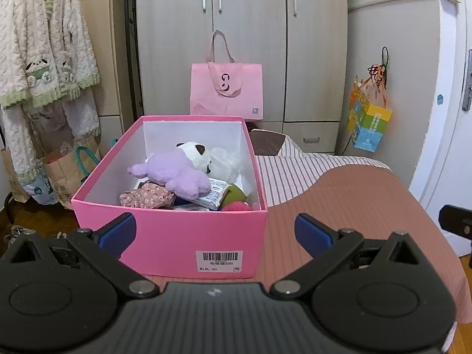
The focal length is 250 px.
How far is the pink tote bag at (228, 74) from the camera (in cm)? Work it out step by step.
True size ≈ 30.7 cm
Edges: (191, 72), (262, 76)
Apparent size = √((262 - 191)² + (76 - 72)²) = 71 px
Depth = focal length · true size / apparent size = 250 · 30.7 / 71 = 108.1 cm
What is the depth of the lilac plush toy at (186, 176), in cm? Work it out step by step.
True size ≈ 9.9 cm
Edges: (148, 158), (210, 187)
Apparent size = √((210 - 148)² + (187 - 158)²) = 68 px
Depth = focal length · true size / apparent size = 250 · 9.9 / 68 = 36.4 cm
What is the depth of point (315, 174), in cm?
48.8
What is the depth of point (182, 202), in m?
0.372
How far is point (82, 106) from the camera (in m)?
1.164
